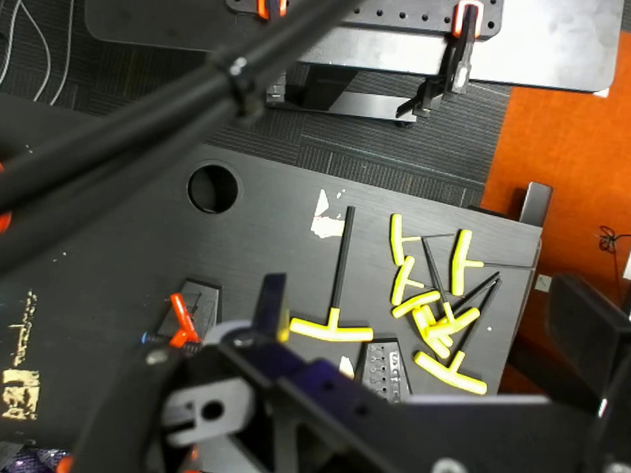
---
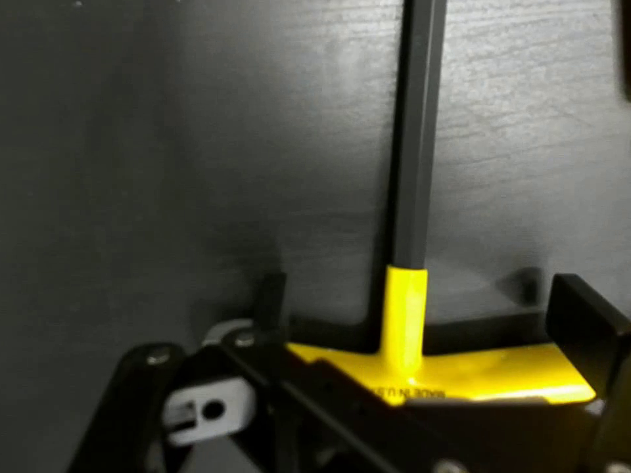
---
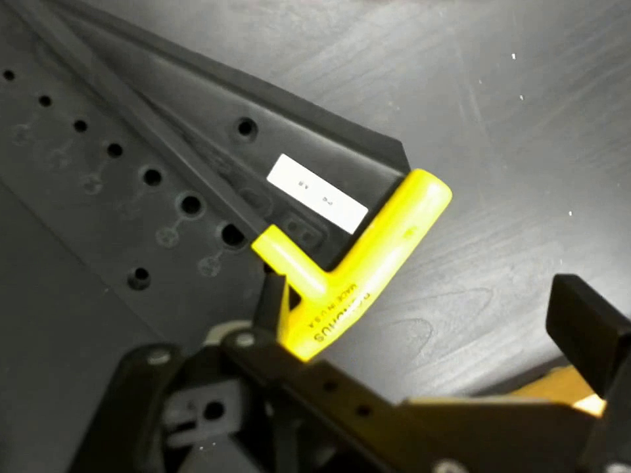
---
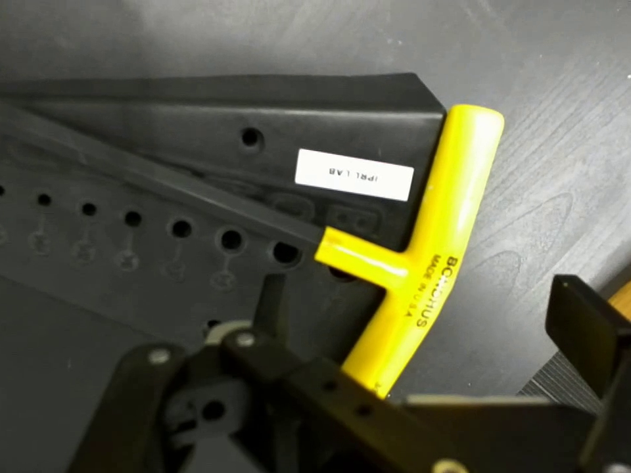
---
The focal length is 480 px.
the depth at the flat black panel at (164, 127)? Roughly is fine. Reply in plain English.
Roughly 17 centimeters.
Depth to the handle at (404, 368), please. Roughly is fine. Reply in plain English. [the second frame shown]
15 centimeters.
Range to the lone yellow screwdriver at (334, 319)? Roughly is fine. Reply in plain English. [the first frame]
Roughly 75 centimeters from the viewpoint.
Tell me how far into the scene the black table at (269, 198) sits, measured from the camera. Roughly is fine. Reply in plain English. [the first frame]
The black table at (269, 198) sits about 72 centimeters away.
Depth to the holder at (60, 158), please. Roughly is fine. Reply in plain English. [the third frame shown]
The holder at (60, 158) sits about 19 centimeters away.
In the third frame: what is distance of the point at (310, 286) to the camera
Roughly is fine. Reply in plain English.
18 centimeters or so.
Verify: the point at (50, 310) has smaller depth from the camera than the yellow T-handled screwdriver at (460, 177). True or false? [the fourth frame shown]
false
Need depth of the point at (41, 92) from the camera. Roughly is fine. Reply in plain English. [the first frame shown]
Roughly 139 centimeters from the viewpoint.
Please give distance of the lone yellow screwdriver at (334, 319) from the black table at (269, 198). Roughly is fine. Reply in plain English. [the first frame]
My estimate is 21 centimeters.
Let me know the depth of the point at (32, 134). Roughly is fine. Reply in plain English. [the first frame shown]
68 centimeters, roughly.
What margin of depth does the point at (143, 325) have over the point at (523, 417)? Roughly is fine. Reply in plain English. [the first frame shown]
Approximately 63 centimeters.
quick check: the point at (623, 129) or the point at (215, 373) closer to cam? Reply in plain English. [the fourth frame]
The point at (215, 373).
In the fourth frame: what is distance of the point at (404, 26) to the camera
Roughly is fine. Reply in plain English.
Around 20 centimeters.
